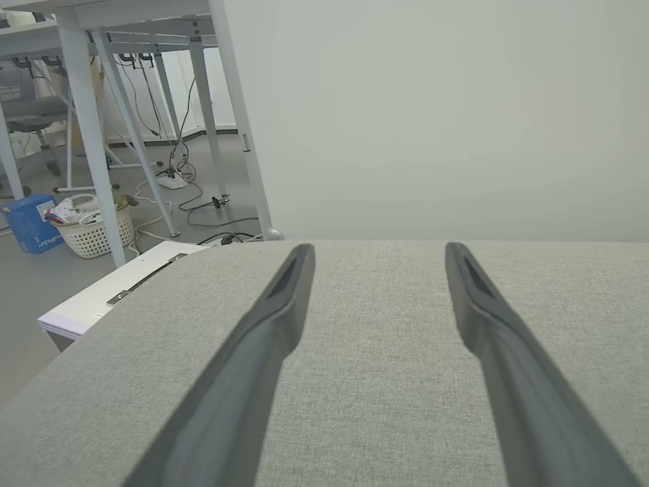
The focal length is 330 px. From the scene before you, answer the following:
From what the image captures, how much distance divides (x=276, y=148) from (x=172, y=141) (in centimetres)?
244.0

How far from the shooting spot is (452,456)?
19.2cm

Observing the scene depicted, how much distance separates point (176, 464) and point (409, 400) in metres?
0.21

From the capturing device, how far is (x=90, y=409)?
0.28 m

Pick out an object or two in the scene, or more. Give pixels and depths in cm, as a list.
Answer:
- laundry basket [93, 227]: 130.5 cm
- blue box [32, 223]: 142.9 cm

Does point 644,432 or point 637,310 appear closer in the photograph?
point 644,432

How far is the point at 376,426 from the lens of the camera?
21.7 centimetres

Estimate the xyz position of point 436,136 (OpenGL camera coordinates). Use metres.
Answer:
(0.197, 0.190, -0.556)

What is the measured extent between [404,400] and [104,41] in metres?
1.42

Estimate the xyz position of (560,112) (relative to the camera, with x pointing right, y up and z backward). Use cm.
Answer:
(37.6, 21.1, -47.4)

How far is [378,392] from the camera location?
0.24 meters

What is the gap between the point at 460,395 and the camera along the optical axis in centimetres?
22.2

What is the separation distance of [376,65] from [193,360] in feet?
1.63

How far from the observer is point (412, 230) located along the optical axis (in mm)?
670

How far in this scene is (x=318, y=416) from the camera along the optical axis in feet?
0.76

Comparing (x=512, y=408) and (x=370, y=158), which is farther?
(x=370, y=158)

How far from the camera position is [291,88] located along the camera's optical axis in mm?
594

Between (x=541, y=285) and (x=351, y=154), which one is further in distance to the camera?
(x=351, y=154)
